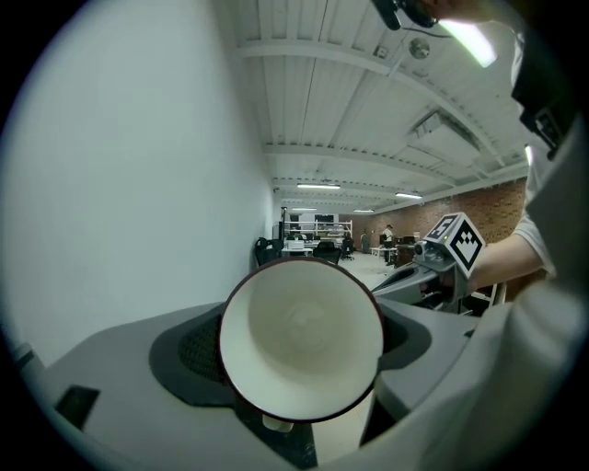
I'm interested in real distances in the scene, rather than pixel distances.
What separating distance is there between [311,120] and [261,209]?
173.2 cm

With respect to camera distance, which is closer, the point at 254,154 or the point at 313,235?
the point at 254,154

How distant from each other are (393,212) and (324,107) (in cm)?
494.9

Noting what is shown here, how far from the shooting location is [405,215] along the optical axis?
4.447 m

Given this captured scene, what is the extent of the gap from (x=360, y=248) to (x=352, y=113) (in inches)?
201.24

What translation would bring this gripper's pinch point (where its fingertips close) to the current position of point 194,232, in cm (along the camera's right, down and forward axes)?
(-52.9, -5.8, 51.2)

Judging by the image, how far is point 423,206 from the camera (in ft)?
12.677

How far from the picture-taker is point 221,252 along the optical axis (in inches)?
37.17

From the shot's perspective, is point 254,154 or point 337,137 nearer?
point 254,154

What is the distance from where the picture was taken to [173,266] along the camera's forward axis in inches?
18.03

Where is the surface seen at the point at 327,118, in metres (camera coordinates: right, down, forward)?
(0.455, -1.693, 1.671)

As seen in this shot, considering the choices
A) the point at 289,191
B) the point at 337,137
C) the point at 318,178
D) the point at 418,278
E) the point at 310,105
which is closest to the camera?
the point at 418,278

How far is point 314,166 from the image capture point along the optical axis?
3.227 m

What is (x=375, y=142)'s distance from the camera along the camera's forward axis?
82.14 inches

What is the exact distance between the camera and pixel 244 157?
53.53 inches

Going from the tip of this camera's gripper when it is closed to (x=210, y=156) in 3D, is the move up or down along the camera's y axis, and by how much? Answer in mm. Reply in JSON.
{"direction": "up", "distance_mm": 514}

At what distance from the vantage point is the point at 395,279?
210 mm

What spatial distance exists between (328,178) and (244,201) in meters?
3.151

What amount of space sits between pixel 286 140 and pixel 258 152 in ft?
2.076

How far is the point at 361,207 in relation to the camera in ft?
16.815

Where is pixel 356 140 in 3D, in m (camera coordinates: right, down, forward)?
(1.093, -1.684, 2.121)

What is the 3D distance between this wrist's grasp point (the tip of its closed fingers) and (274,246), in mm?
1326

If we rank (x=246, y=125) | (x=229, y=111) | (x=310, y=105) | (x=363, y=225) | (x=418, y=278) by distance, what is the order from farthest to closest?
(x=363, y=225)
(x=310, y=105)
(x=246, y=125)
(x=229, y=111)
(x=418, y=278)

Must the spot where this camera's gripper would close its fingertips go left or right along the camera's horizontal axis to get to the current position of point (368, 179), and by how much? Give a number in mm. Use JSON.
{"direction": "right", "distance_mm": 2211}

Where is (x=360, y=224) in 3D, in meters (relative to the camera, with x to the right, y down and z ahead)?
(2.744, -0.354, 5.626)

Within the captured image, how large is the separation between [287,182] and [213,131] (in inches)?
137.93
